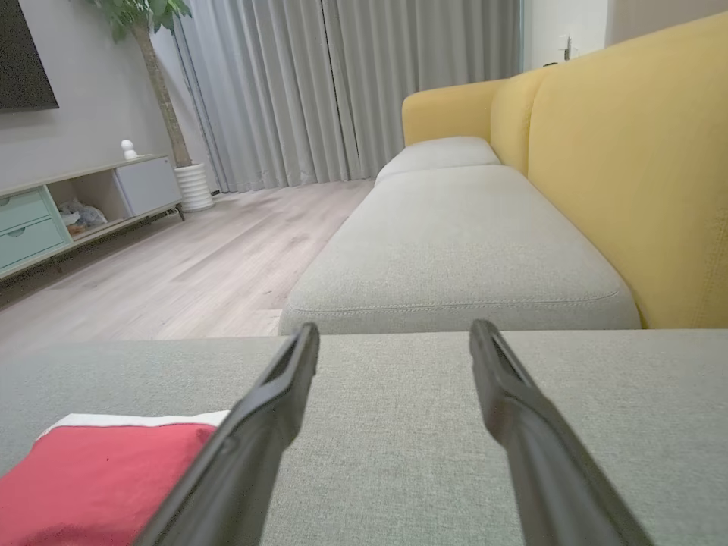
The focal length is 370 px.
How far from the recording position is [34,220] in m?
1.978

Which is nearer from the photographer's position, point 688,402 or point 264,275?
point 688,402

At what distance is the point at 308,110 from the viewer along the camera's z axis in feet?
11.890

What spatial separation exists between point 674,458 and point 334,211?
2535mm

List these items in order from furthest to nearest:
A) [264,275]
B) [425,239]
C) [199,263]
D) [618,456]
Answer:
[199,263] → [264,275] → [425,239] → [618,456]

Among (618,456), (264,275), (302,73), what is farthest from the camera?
(302,73)

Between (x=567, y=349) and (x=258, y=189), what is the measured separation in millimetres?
3985

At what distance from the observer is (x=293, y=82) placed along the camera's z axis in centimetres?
355.6

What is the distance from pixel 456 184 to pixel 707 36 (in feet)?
2.425

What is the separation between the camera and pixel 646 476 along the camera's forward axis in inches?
8.06

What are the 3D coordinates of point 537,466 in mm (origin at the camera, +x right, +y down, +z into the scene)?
(32, 36, 64)

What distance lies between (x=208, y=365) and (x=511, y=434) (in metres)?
0.398

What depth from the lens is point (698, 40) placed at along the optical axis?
450mm

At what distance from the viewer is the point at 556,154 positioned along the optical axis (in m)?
1.005

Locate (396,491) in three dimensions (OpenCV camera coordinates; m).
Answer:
(0.020, 0.138, 0.225)

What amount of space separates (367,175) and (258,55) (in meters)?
1.395

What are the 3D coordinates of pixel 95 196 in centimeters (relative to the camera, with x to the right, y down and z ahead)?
(-174.0, -49.6, 255.9)

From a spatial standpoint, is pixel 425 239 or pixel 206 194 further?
pixel 206 194

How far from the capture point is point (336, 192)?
3.289 meters

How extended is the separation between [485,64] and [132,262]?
3050 millimetres

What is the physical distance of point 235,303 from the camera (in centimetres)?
148.3

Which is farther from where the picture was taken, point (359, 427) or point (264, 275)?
point (264, 275)

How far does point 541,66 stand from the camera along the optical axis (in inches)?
94.28
